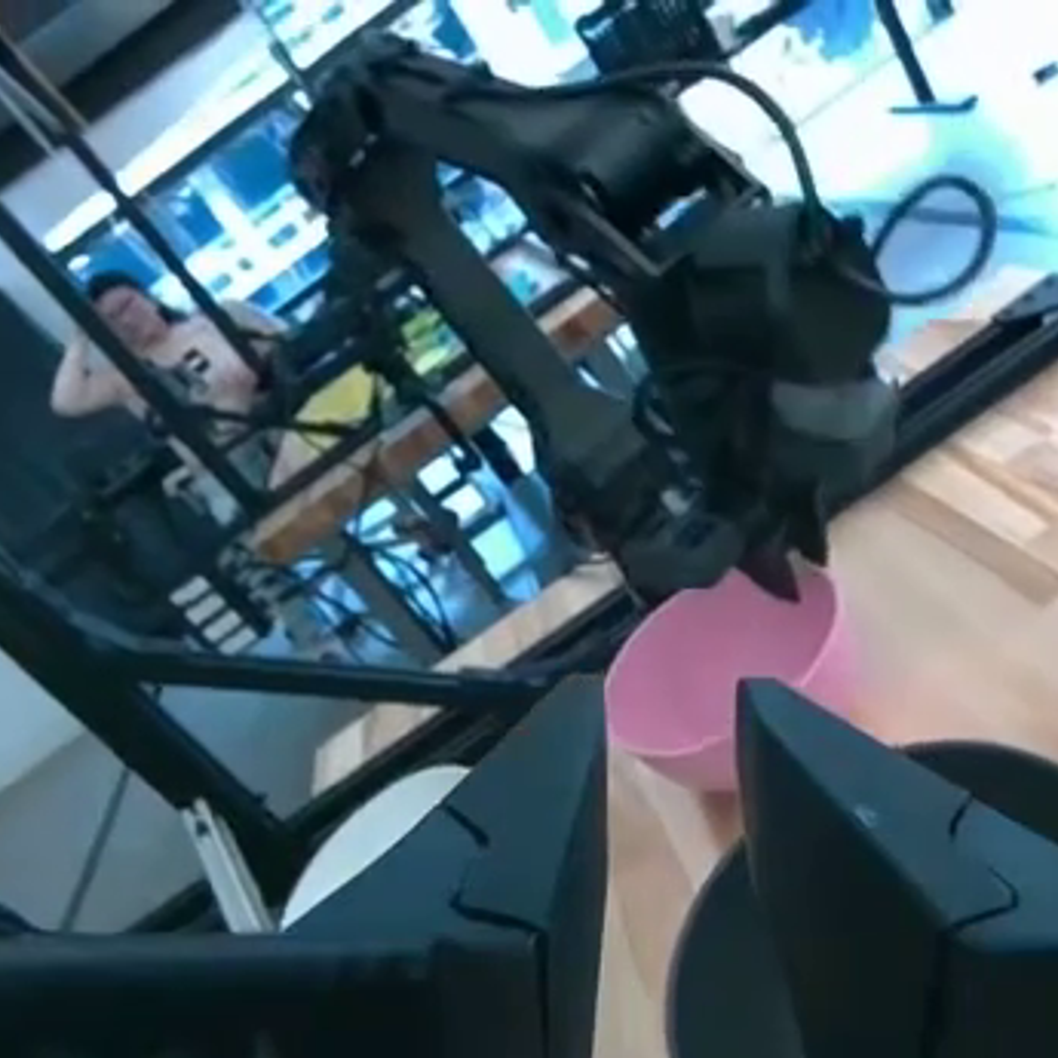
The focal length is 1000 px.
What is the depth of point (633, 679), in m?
0.60
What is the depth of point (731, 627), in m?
0.61
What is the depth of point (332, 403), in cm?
204.5
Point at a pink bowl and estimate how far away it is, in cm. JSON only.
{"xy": [722, 633], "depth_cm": 61.2}
